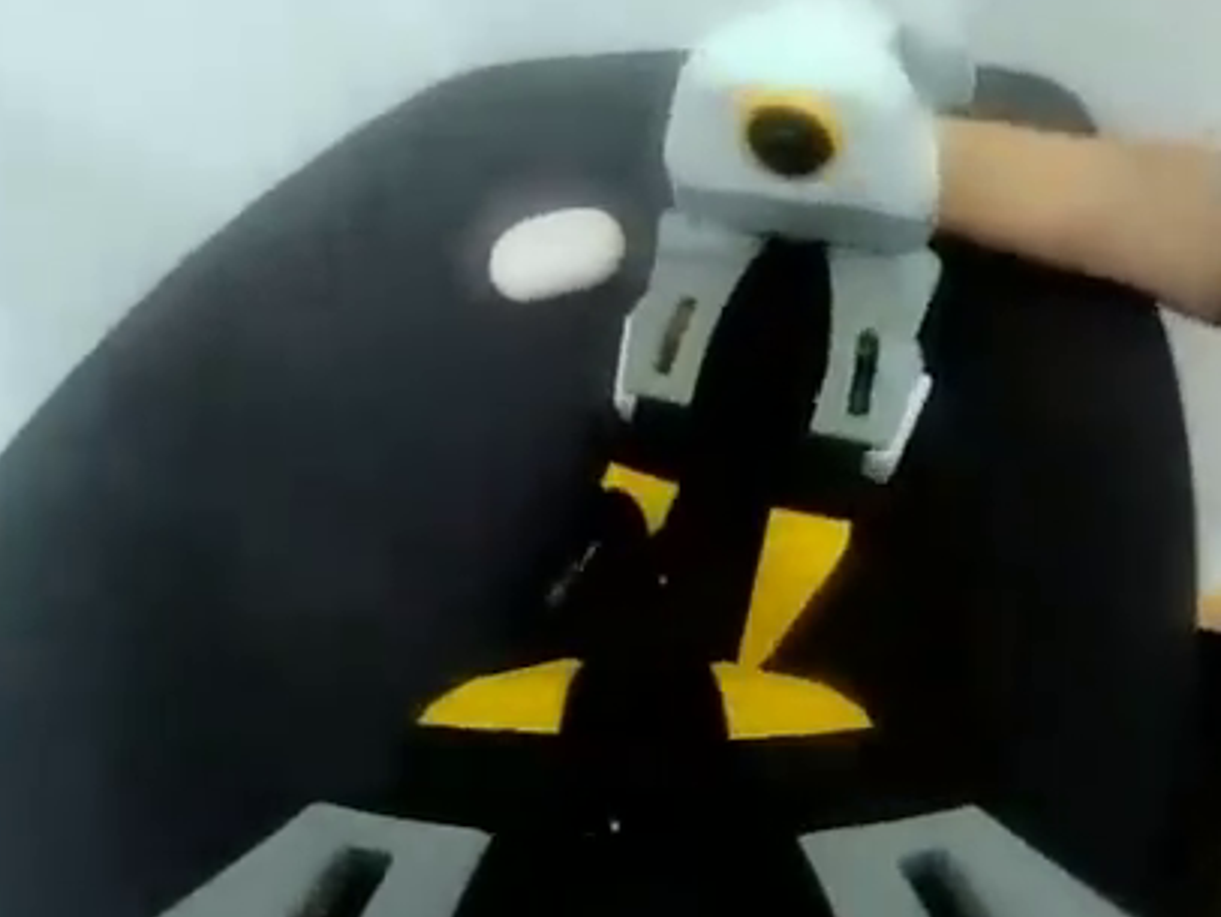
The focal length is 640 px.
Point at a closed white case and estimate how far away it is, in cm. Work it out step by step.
Pixel: (557, 254)
Endpoints: (489, 269), (623, 236)
Size in pixels = √((623 - 489)² + (269 - 236)²) = 138 px
Actual size ≈ 6.4 cm
Distance from the camera = focal length · actual size / size in pixels = 640 · 6.4 / 138 = 29.7 cm
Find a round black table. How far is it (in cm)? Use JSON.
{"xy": [175, 536], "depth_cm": 22.2}
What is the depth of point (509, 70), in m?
0.654
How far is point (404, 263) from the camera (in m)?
0.351
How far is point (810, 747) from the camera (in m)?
0.076
